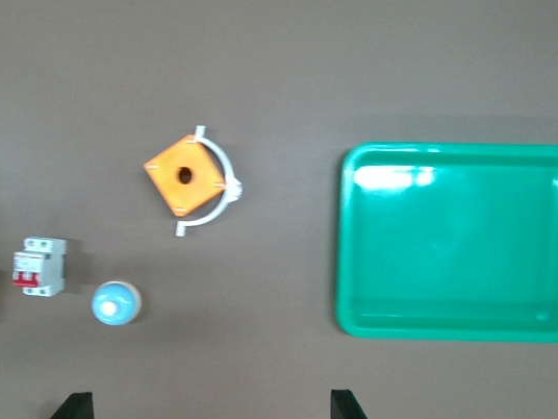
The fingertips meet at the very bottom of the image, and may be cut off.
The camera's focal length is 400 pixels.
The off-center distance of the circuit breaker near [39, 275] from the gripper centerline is 24.2 cm left.
